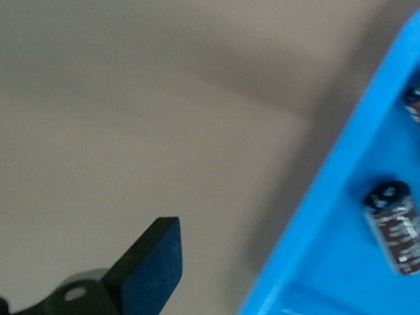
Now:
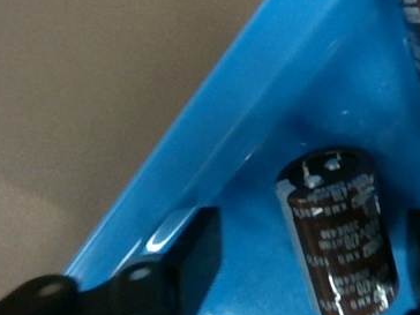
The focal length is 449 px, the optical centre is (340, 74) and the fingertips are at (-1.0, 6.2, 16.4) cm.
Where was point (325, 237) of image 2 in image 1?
[392, 230]
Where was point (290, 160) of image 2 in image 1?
[364, 195]
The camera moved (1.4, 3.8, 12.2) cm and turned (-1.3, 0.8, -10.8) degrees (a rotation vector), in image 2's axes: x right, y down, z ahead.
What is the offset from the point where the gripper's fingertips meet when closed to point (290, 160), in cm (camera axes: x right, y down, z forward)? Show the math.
Match in image 1: (364, 195)
Lens distortion: small
With the camera's turn undone = (364, 195) rotated by (1.3, -0.8, 10.8) degrees = (336, 186)
Shift in x = 336 - 290 = 46 px
Pixels from centre = 336 - 340 = -4 px
Depth = (focal length · move right - pixels from centre · move ahead) / shift = (449 · 1.4 - (-4) · 12.2) / 46 = (628.6 - (-48.8)) / 46 = 677.4 / 46 = 14.7 cm
Right of the camera = (x - centre x) · depth / focal length = (290 - 340) · 14.7 / 449 = -1.6 cm
Down from the camera = (y - centre y) · depth / focal length = (160 - 74) · 14.7 / 449 = 2.8 cm
Offset = (right, down, depth) - fingertips = (-1.6, 2.8, 14.7) - (-1.0, 6.2, 16.4) = (-0.6, -3.4, -1.7) cm
Between the fingers? no
